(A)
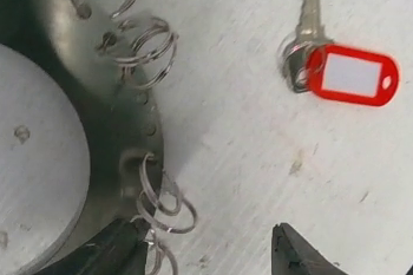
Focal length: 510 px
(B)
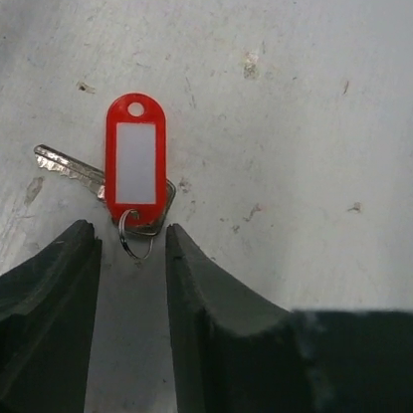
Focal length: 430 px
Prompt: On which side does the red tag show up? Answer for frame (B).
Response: left

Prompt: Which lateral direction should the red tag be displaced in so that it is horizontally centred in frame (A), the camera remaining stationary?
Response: left

